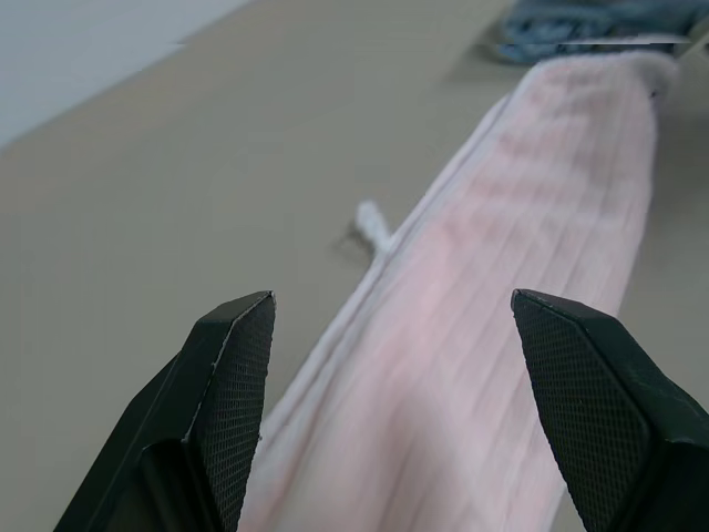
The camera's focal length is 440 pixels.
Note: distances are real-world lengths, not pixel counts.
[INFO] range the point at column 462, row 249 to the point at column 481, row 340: 61mm
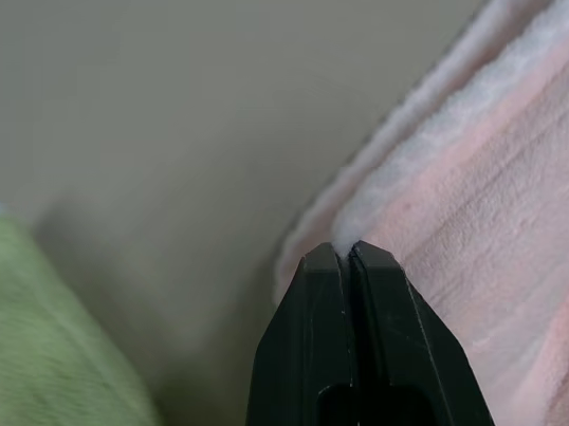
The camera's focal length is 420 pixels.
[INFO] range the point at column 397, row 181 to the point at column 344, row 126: 63mm
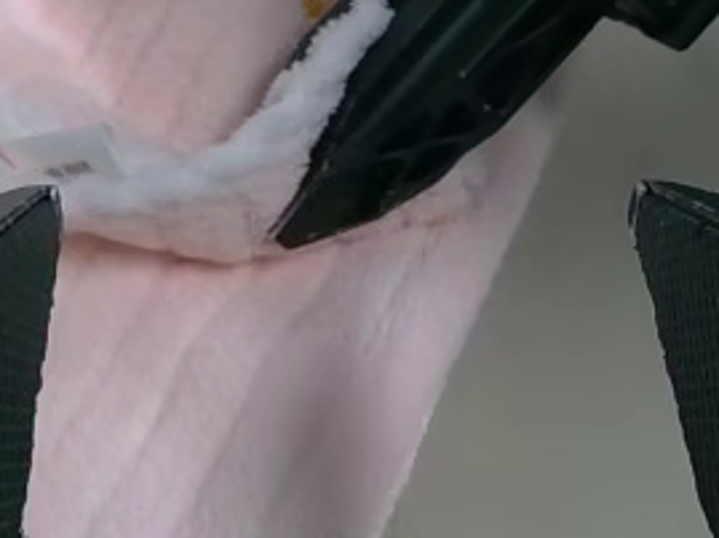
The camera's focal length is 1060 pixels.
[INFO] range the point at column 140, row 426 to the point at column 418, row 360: 49mm
